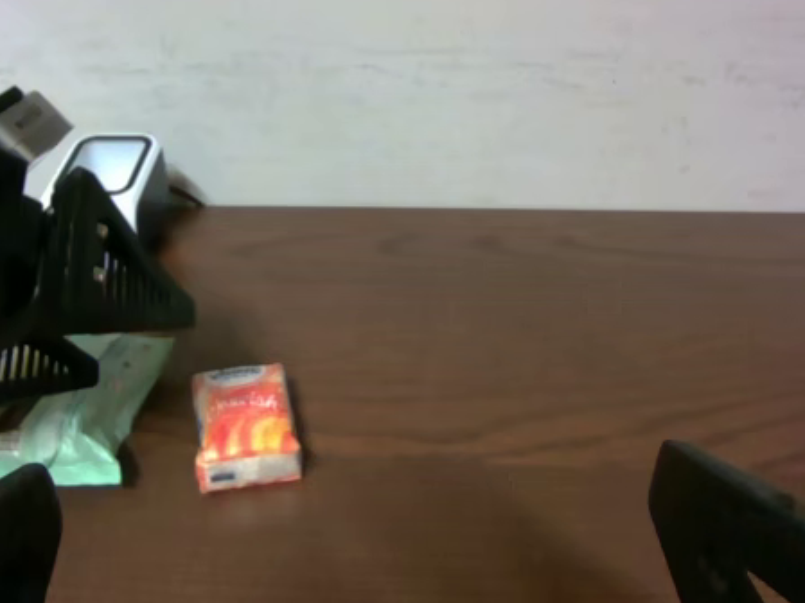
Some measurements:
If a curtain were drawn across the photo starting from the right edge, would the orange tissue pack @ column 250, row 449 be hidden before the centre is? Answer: no
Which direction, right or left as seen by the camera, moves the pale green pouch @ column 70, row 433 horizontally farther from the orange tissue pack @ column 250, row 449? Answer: left
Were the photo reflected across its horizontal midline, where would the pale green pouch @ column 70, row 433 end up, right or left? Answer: left
